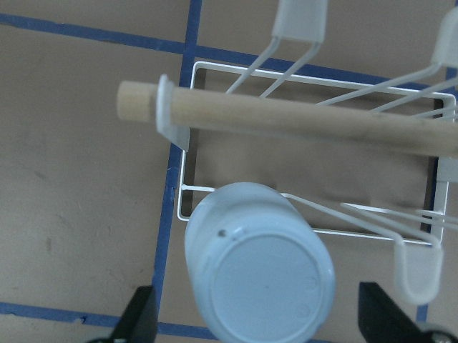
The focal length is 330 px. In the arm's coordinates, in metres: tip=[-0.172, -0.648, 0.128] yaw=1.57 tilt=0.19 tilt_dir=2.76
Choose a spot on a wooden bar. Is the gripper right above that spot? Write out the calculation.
Wooden bar: pixel (300, 118)
Going straight down, the gripper lands at: (254, 291)
Gap right in the image ≈ 0.011 m
Gap up in the image ≈ 0.072 m
Image right, in the arm's axes = (cos(yaw), sin(yaw)) = (cos(1.57), sin(1.57)) = (0.001, 1.000)
Image up, in the arm's axes = (-sin(yaw), cos(yaw)) = (-1.000, 0.001)
Move = gap right * image right + gap up * image up = 0.011 * (0.001, 1.000) + 0.072 * (-1.000, 0.001) = (-0.072, 0.011) m
Goal = tip + move = (-0.172, -0.648) + (-0.072, 0.011) = (-0.244, -0.637) m
Length of the move = sqrt((-0.072)^2 + 0.011^2) = 0.073 m
Lined up (within 0.02 m)? 0.073 >= 0.02, so no
